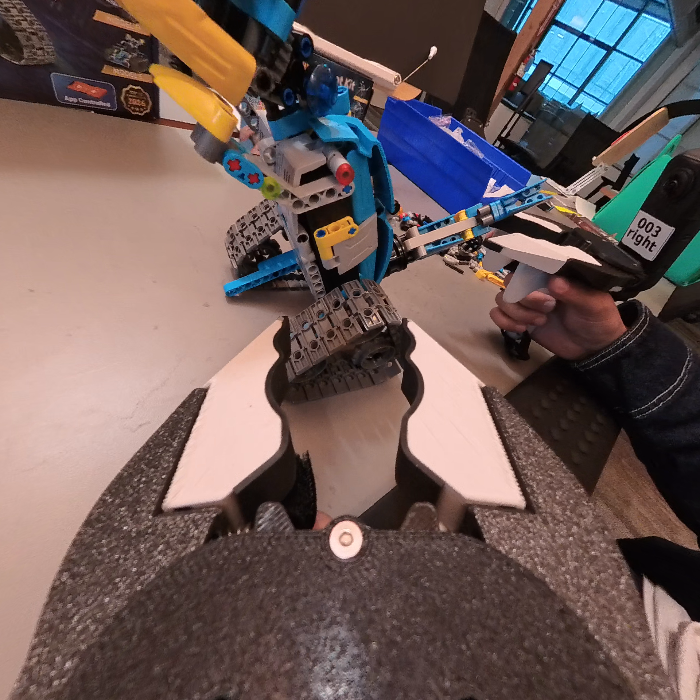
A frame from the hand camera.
How far does the spot at (424,135) sit from the spot at (580,134)? In cm, please. 322.6 cm
Camera distance of the spot at (278,83)? In cm, please. 10.6 cm
The spot at (440,24) and the spot at (81,447): which is further from the camera? The spot at (440,24)
So how far away from us is the spot at (297,694) in this picture? In cm, please. 3.7 cm
ok so the spot at (424,135) and the spot at (429,13), which one is further away from the camera in this shot The spot at (424,135)
Estimate the distance from the camera to the spot at (580,134). In cm, please. 264.2 cm
